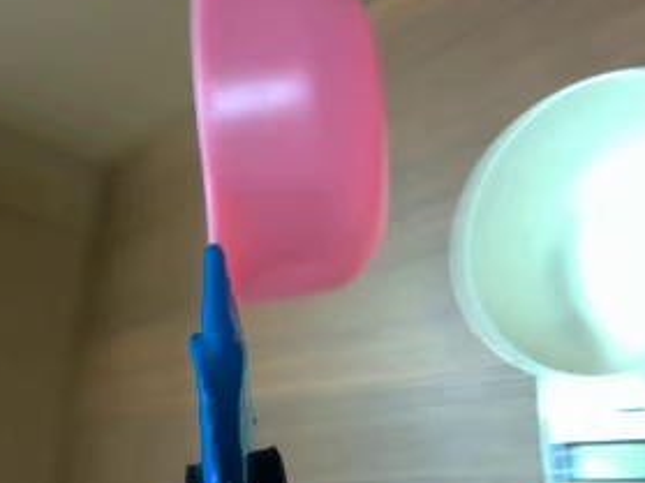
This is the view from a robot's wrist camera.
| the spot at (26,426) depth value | 946mm |
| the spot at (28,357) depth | 970mm |
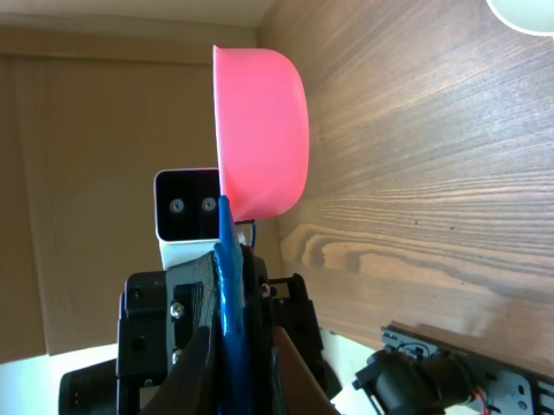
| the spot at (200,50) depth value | 974mm |
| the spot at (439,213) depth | 553mm |
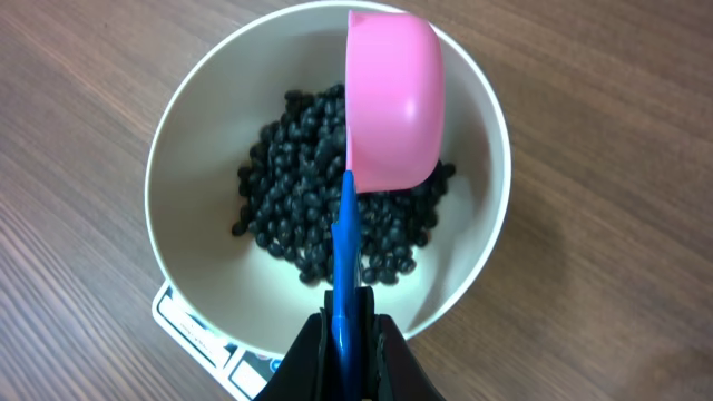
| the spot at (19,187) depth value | 324mm |
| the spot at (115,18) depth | 346mm |
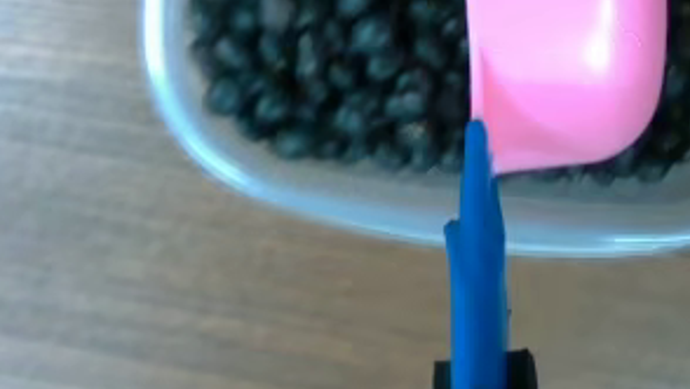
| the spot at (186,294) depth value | 263mm |
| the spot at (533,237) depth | 178mm |
